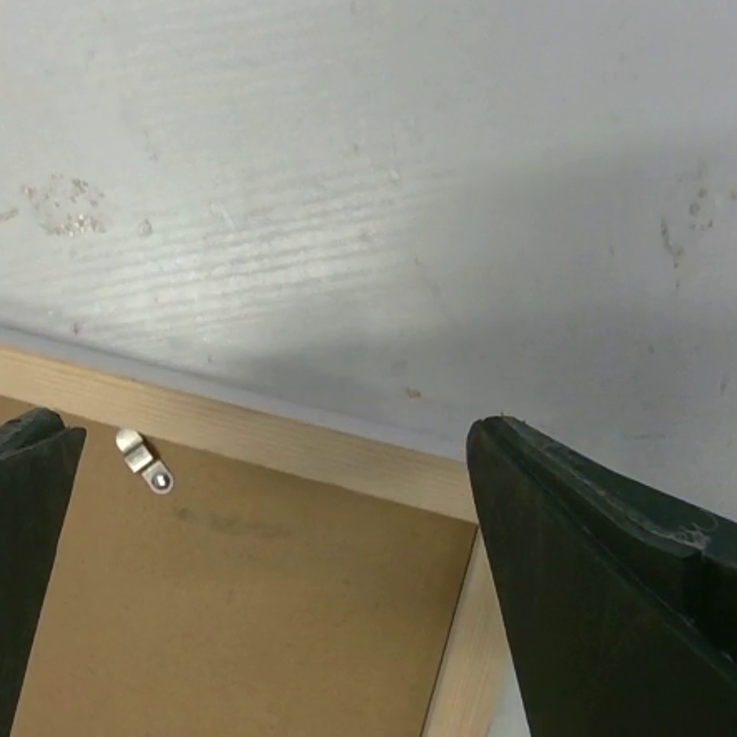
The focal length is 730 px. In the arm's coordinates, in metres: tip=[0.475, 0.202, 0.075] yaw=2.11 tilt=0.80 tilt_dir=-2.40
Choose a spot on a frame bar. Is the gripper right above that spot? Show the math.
Frame bar: at (248, 418)
Where the gripper would land: (315, 380)
Error right in the picture ~ -0.016 m
Error up in the picture ~ -0.008 m
Picture right, in the arm's axes = (cos(yaw), sin(yaw)) = (cos(2.11), sin(2.11)) = (-0.513, 0.858)
Picture up, in the arm's axes = (-sin(yaw), cos(yaw)) = (-0.858, -0.513)
Move = error right * picture right + error up * picture up = -0.016 * (-0.513, 0.858) + (-0.008) * (-0.858, -0.513) = (0.015, -0.010) m
Target = tip + move = (0.475, 0.202) + (0.015, -0.010) = (0.490, 0.192) m
Distance to move = sqrt(0.015**2 + (-0.010)**2) = 0.018 m
Lined up (within 0.02 m)? 0.018 < 0.02, so yes
